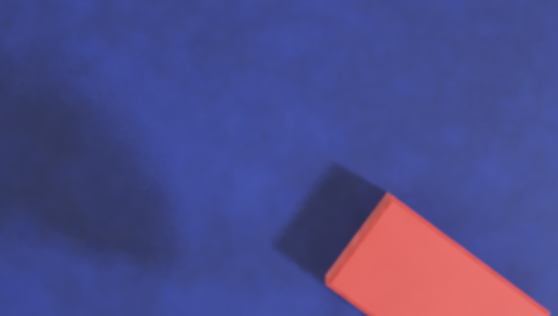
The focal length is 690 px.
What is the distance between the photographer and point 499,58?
0.719ft

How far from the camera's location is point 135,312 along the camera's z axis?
0.753 ft

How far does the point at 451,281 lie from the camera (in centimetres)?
20.4

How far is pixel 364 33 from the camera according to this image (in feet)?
0.73

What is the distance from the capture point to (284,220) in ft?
0.74

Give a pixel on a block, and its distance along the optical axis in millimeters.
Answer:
(434,293), 204 millimeters

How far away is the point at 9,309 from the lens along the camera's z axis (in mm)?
233
